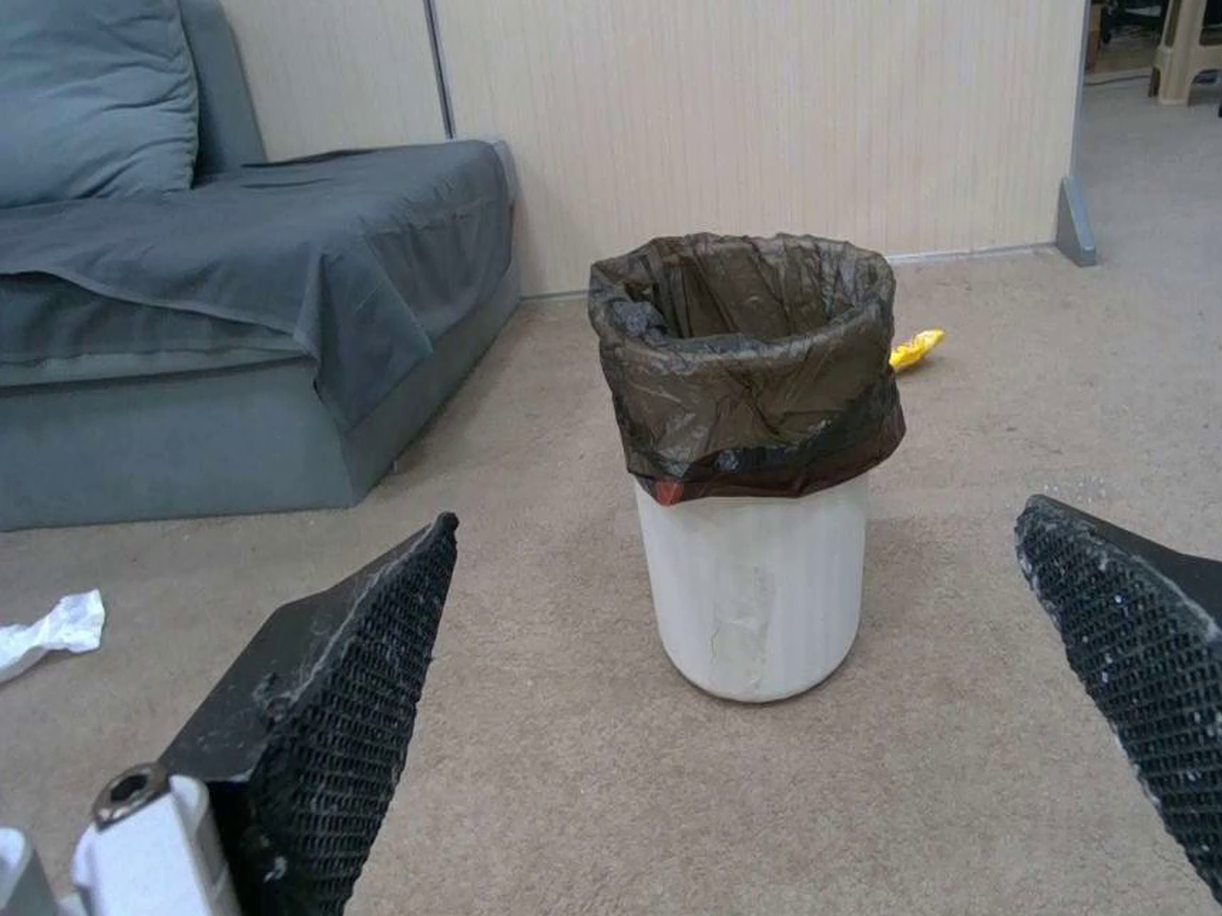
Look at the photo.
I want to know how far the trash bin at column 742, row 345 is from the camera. It's roughly 47.2 cm from the lens.
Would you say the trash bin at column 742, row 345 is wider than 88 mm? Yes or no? yes
